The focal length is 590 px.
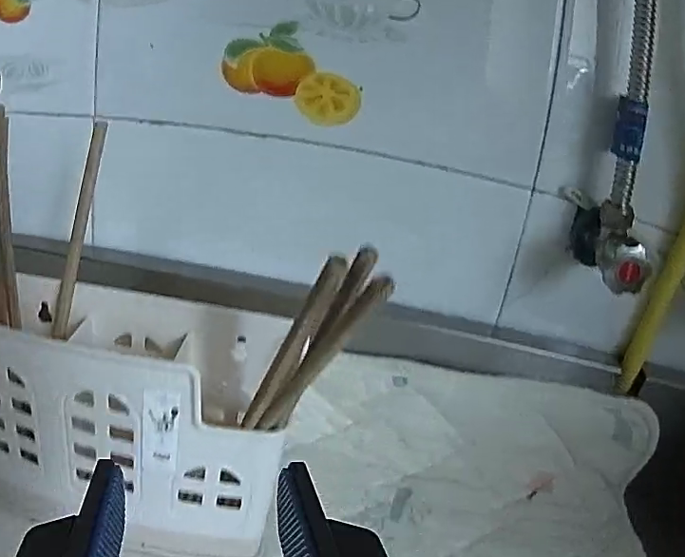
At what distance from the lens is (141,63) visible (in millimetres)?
391

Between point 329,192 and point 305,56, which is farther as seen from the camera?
point 329,192

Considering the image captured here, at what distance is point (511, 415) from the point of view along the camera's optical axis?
43.0 centimetres

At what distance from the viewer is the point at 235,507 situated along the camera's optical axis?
0.306 metres

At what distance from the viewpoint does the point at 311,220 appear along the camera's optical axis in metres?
0.429

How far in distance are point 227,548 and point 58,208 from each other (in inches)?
11.93

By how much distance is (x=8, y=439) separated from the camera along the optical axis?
293 mm

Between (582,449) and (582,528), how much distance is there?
64 millimetres

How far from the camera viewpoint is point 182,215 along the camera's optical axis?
1.425ft

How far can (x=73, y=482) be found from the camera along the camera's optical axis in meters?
0.297

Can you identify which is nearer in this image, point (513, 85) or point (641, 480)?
point (513, 85)

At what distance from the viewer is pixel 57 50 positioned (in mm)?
388

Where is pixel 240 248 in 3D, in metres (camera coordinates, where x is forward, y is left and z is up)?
(0.442, 0.077, 0.023)

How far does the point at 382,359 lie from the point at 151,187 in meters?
0.217

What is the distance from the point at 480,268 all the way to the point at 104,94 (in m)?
0.309

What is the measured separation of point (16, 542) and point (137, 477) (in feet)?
0.313

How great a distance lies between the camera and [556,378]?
431 millimetres

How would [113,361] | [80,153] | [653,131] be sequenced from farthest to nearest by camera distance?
1. [80,153]
2. [653,131]
3. [113,361]

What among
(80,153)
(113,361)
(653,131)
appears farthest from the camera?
(80,153)

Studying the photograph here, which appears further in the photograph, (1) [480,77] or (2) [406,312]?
(2) [406,312]

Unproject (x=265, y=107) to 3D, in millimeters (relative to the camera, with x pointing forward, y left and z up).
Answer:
(400, 50, 121)

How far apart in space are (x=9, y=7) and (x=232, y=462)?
1.258 feet

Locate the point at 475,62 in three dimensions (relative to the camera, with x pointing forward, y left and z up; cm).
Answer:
(37.7, -9.7, 14.6)
